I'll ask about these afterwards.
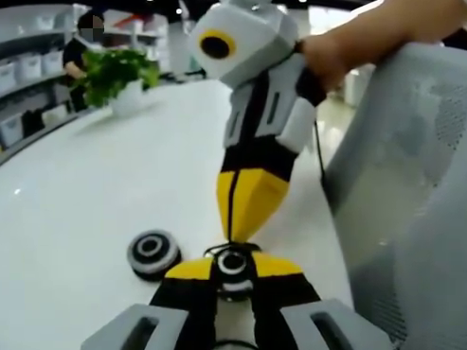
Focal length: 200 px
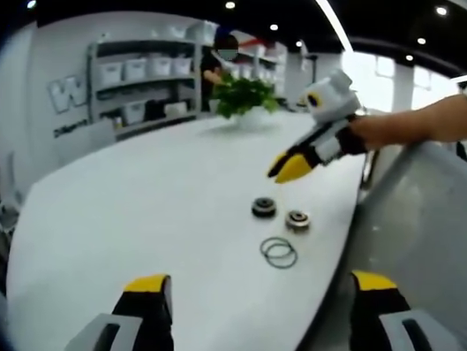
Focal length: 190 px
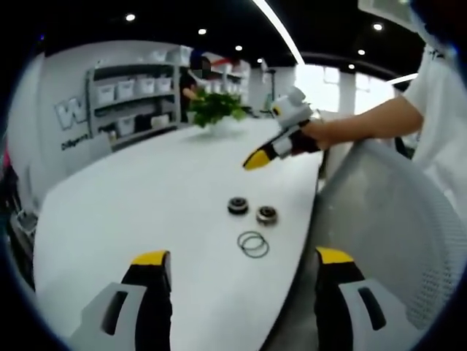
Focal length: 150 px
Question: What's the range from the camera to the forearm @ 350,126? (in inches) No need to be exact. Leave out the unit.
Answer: 10

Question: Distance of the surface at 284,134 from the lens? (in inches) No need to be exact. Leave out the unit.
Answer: 11

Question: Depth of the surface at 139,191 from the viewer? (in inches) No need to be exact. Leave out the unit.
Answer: 15

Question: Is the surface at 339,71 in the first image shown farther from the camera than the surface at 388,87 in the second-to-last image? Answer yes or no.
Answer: No

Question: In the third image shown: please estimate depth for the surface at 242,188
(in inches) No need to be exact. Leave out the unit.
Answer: 16

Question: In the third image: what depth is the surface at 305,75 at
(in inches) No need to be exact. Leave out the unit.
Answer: 153

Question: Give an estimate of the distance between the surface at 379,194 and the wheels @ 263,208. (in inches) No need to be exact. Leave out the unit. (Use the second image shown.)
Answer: 9

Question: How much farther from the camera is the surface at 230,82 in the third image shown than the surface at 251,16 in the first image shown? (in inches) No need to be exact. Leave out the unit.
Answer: 133

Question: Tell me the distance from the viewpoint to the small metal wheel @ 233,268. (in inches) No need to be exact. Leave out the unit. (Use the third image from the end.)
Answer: 5

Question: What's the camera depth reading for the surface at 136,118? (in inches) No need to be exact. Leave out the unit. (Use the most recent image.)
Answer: 74

